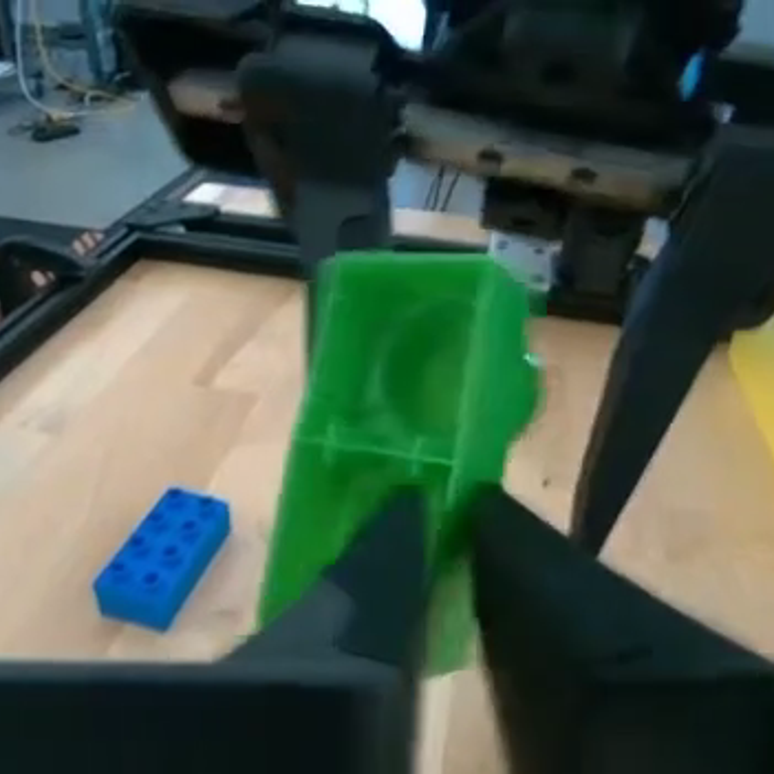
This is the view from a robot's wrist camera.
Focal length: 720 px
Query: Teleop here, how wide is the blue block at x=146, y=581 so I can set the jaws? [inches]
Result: 1.4 inches.
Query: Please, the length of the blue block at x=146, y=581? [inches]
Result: 2.5 inches.
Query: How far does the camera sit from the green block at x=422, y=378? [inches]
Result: 4.5 inches.
